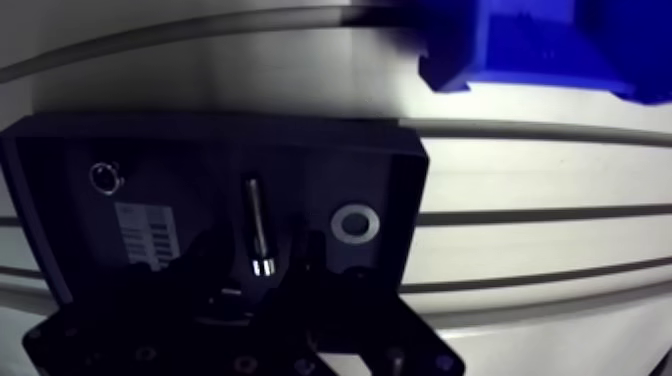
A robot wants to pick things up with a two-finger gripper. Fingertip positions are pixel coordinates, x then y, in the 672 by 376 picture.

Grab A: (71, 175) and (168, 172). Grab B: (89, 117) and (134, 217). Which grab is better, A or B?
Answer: A

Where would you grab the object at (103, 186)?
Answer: [[80, 181], [152, 154]]

